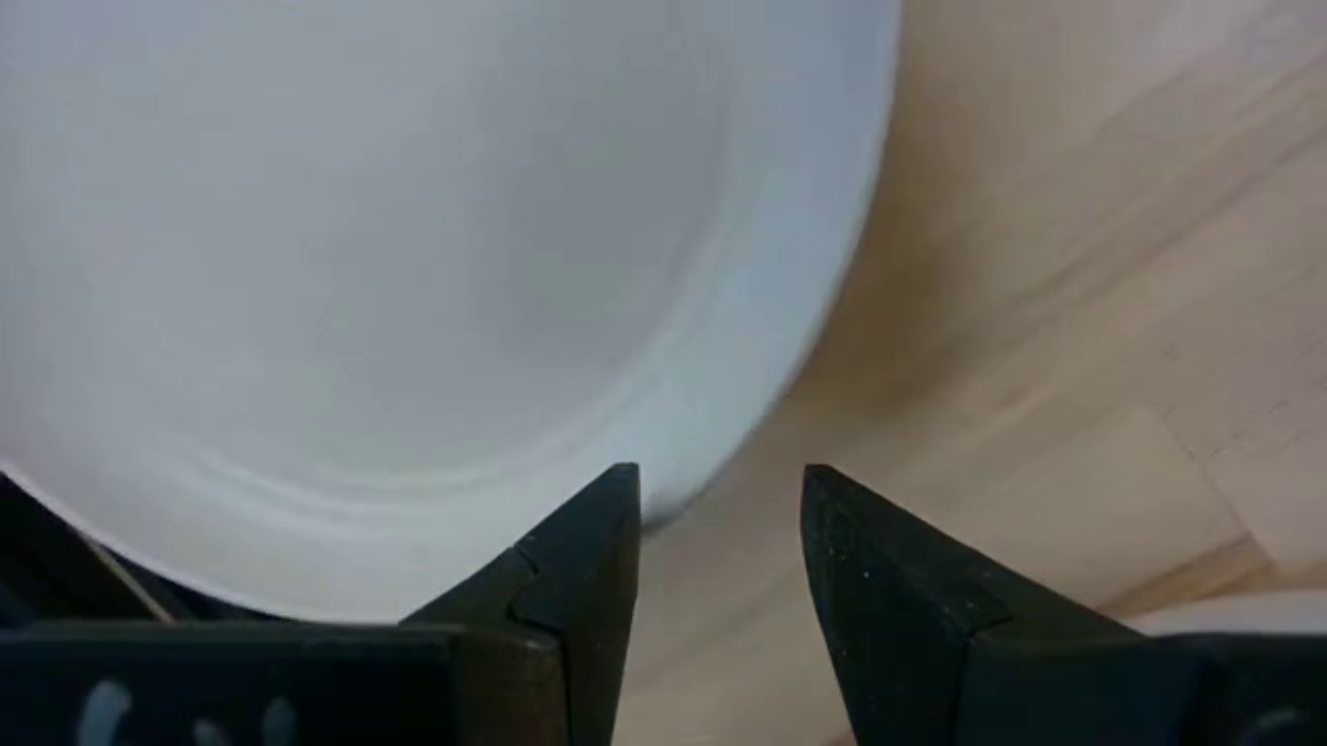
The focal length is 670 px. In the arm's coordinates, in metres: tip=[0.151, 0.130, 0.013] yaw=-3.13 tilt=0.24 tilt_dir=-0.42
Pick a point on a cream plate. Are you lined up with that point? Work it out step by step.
Cream plate: pixel (415, 247)
Where the gripper would land: (747, 442)
Offset right in the picture ≈ -0.067 m
Offset up in the picture ≈ 0.038 m
Picture right, in the arm's axes = (cos(yaw), sin(yaw)) = (cos(-3.13), sin(-3.13)) = (-1.000, -0.012)
Picture up, in the arm's axes = (-sin(yaw), cos(yaw)) = (0.012, -1.000)
Move = offset right * picture right + offset up * picture up = -0.067 * (-1.000, -0.012) + 0.038 * (0.012, -1.000) = (0.067, -0.037) m
New position = tip + move = (0.151, 0.130) + (0.067, -0.037) = (0.218, 0.093) m
Distance to move = sqrt(0.067^2 + (-0.037)^2) = 0.077 m
Lined up (within 0.02 m)? 0.077 >= 0.02, so no
